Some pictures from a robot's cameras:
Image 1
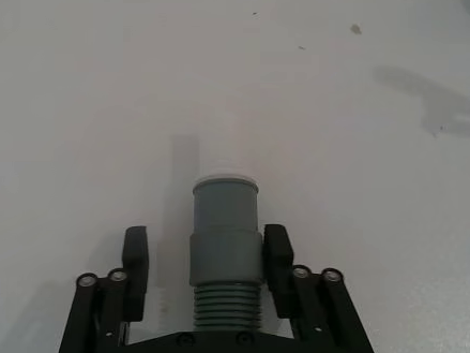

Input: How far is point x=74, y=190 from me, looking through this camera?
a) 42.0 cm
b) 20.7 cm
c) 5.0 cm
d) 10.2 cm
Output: b
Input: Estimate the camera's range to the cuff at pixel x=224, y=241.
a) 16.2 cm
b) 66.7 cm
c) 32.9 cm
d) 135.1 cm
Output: a
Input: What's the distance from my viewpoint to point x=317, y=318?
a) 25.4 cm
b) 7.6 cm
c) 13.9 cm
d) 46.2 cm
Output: c
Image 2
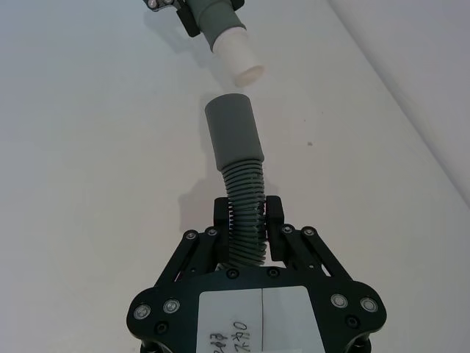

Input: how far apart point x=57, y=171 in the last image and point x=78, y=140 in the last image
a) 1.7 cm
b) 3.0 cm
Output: b
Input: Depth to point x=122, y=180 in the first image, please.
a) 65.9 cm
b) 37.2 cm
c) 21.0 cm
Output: c
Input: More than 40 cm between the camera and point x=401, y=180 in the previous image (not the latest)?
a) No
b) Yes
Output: a
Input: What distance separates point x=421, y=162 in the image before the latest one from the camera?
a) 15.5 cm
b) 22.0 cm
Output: b
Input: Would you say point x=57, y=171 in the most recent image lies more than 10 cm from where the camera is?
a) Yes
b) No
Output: a
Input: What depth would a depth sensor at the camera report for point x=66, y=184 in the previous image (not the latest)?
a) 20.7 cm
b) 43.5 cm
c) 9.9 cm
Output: a
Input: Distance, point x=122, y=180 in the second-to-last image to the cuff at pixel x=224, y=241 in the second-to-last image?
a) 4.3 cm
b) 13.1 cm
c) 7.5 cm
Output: c
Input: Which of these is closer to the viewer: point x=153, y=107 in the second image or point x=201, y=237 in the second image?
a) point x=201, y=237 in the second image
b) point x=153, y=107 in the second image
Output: a
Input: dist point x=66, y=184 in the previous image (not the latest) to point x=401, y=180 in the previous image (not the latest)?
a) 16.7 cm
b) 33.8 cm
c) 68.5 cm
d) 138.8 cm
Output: a
